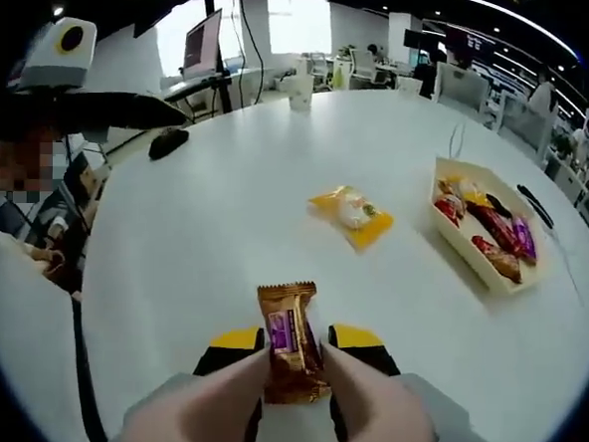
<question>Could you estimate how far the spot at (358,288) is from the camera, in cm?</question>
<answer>Approximately 15.0 cm</answer>
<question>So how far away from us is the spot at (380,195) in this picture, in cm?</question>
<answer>Approximately 22.3 cm</answer>
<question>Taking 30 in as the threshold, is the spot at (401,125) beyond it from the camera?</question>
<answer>Nope</answer>
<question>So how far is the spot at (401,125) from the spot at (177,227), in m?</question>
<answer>Approximately 0.459 m</answer>
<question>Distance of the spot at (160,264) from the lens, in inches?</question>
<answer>Approximately 6.8 in</answer>
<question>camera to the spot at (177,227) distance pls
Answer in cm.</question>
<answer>Approximately 20.7 cm</answer>
